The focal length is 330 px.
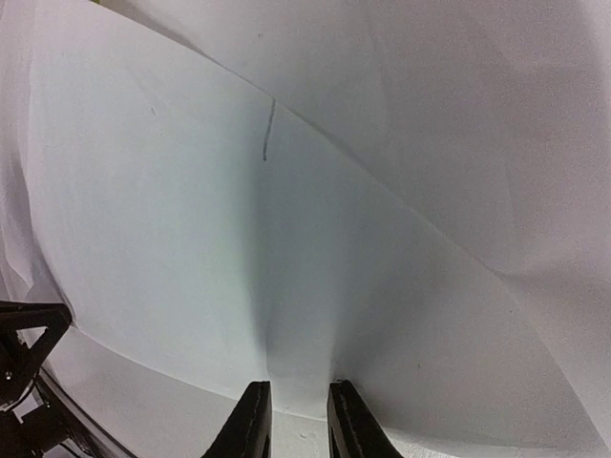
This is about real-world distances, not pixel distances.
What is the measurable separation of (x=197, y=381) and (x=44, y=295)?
0.21 metres

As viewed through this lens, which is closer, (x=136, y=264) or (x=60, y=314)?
(x=136, y=264)

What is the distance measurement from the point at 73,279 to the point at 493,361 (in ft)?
0.72

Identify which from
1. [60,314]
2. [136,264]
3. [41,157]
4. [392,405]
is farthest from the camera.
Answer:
[60,314]

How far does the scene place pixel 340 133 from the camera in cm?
7.3

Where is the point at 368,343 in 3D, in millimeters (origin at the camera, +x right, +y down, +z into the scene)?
(19, 30, 83)

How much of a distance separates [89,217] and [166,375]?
0.289 feet

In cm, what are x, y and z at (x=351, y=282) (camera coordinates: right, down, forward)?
(1.3, 1.3, 8.1)

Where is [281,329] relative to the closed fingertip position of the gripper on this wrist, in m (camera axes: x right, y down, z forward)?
(-0.008, -0.021, 0.003)

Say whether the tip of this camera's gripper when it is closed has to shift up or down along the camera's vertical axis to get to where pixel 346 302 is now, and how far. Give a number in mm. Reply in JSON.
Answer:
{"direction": "up", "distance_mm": 32}

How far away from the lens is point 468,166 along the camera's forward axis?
0.06 metres

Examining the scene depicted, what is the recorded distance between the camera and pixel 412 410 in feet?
0.27

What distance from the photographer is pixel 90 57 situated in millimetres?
114

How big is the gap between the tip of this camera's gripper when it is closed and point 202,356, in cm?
4.9

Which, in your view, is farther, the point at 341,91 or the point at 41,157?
the point at 41,157

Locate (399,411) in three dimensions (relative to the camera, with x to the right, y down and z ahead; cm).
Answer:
(3.0, 5.4, 8.4)

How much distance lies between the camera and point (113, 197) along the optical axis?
0.411 ft

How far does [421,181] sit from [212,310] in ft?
0.27

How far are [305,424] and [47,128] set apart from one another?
20.8cm

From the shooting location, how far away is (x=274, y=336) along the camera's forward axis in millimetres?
99

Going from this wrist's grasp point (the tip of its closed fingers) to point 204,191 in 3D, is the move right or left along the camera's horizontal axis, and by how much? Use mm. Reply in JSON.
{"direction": "left", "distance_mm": 31}

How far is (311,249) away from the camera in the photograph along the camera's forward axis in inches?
3.32

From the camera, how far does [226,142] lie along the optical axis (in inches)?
3.49

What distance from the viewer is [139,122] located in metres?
0.10

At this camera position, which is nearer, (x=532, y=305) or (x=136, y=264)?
(x=532, y=305)

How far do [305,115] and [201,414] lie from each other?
0.464 feet

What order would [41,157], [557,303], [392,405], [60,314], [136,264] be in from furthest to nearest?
[60,314], [41,157], [136,264], [392,405], [557,303]
